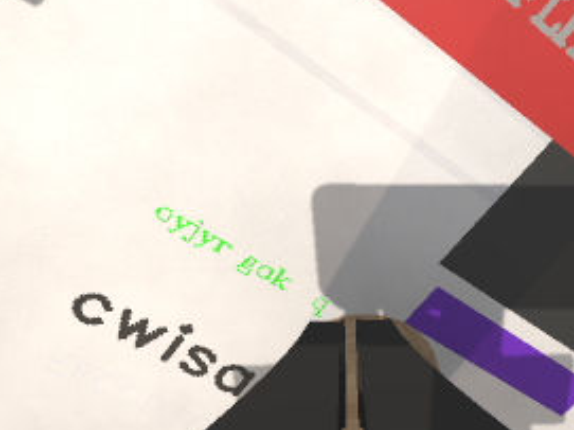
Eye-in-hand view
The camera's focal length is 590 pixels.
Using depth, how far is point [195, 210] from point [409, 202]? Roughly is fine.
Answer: Approx. 0.06 metres.
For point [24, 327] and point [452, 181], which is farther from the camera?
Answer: Point [24, 327].
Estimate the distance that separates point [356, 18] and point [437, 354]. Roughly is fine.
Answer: Approx. 0.11 metres.
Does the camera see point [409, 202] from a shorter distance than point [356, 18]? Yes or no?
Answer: No.
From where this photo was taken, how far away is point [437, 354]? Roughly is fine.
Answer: Approx. 0.18 metres.
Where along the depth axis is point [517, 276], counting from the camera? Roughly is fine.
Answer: Approx. 0.17 metres.
